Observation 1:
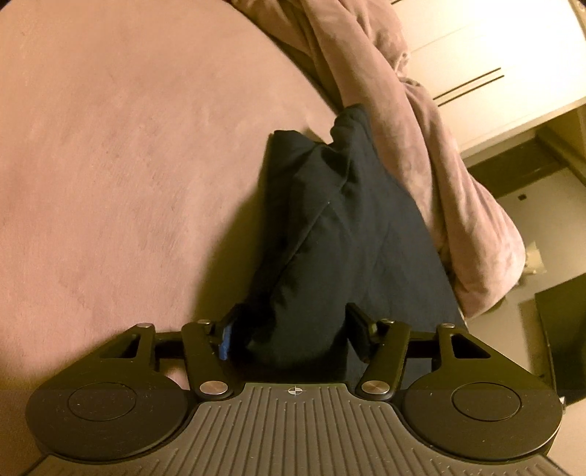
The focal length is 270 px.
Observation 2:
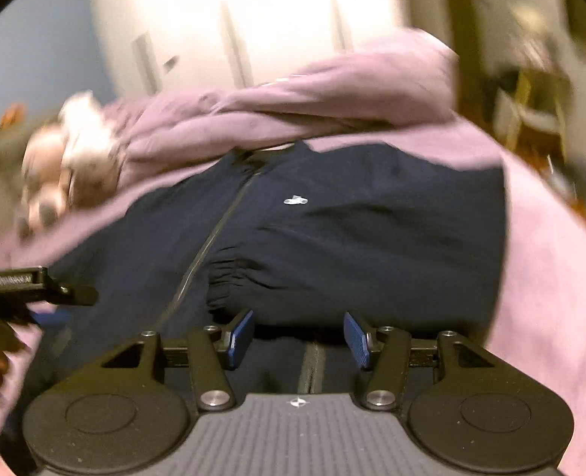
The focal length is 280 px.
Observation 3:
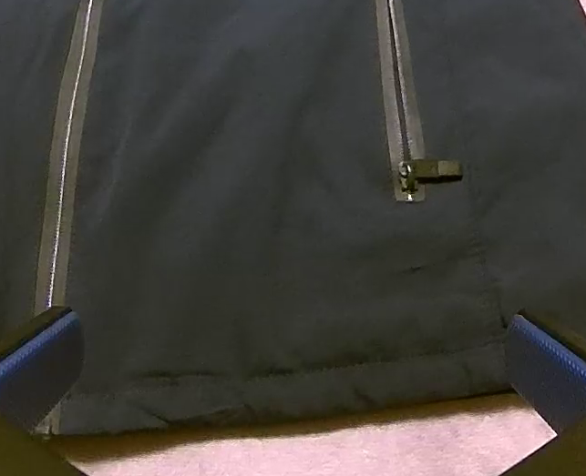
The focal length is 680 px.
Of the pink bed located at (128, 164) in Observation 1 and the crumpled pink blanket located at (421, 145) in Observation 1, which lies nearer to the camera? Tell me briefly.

The pink bed is closest.

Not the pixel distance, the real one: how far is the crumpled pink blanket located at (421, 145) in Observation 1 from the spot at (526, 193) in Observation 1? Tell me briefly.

Roughly 2.951 m in a straight line.

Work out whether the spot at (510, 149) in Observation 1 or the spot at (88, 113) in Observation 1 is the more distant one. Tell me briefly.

The more distant is the spot at (510, 149) in Observation 1.

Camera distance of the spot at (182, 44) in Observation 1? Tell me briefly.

Depth: 0.199 m.

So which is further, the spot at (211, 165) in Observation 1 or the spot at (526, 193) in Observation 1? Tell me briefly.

It's the spot at (526, 193) in Observation 1.

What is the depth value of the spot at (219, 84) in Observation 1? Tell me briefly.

It's roughly 0.221 m from the lens.

